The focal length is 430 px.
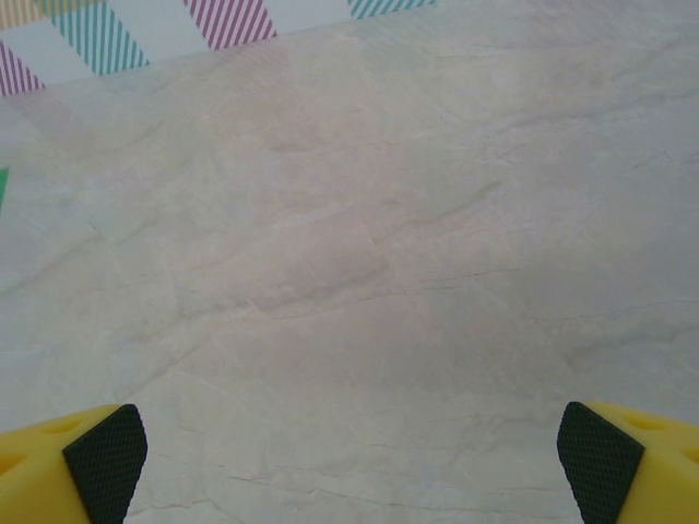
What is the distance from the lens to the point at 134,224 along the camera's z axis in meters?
0.378

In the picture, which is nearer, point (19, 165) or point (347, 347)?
point (347, 347)

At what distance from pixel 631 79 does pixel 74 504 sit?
38.8 cm

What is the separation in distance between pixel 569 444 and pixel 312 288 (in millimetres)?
214

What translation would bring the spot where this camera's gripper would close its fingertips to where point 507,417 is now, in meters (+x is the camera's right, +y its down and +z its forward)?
(0.081, 0.043, 0.124)

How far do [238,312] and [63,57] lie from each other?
47.3 cm

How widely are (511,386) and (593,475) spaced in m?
0.150

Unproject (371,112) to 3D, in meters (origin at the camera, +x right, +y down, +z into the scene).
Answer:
(0.024, -0.129, 0.367)

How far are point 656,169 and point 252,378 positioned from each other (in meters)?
0.284

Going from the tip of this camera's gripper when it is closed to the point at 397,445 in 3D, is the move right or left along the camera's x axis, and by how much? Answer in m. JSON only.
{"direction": "right", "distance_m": 0.026}

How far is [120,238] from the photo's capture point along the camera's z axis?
374mm

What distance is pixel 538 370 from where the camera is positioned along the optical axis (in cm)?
22.4

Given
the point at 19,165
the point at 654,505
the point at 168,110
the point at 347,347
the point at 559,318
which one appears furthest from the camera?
the point at 19,165

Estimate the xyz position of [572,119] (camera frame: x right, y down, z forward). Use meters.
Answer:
(0.163, -0.103, 0.303)

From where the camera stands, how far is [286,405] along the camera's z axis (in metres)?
0.253

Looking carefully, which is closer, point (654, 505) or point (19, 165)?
point (654, 505)

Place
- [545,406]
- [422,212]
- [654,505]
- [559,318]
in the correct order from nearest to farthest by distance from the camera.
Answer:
[654,505] → [545,406] → [559,318] → [422,212]

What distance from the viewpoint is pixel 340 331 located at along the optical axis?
10.58 inches

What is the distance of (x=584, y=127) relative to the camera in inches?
11.70

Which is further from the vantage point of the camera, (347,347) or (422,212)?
(422,212)

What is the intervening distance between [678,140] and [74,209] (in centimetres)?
50.0

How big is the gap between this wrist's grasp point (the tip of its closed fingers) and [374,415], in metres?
0.152

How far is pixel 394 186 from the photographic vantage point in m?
0.317

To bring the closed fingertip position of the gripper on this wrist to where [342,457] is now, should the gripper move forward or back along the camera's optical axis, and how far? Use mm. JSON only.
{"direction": "forward", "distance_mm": 136}

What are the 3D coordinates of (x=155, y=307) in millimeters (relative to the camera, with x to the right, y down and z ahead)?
(-142, 33, 321)

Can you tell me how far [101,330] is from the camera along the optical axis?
0.325 metres

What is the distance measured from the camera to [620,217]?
10.06 inches
